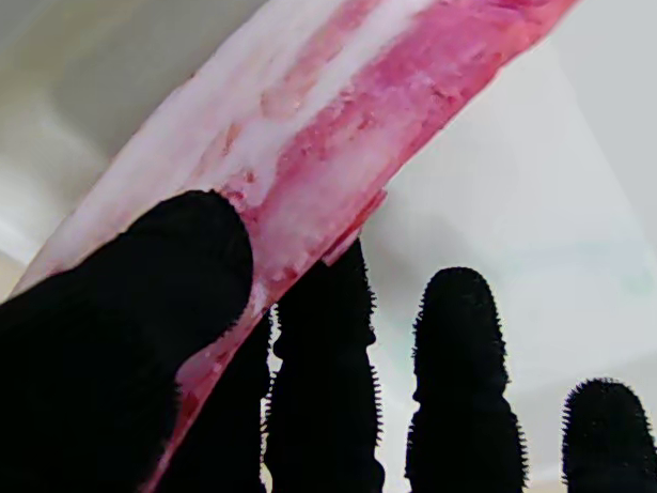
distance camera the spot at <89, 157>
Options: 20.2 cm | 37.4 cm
20.2 cm
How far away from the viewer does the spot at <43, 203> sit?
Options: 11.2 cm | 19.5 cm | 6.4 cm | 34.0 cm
19.5 cm
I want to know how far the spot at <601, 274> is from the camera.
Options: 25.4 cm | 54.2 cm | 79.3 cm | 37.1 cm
25.4 cm
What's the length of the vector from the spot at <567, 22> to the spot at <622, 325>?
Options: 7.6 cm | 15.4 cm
15.4 cm
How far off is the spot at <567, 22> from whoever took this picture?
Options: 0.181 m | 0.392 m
0.181 m
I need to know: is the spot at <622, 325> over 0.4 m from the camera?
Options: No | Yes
No
